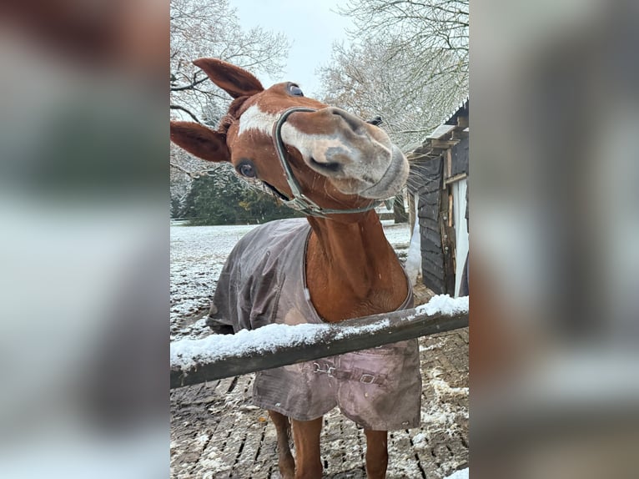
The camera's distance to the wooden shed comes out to 4.65 m.
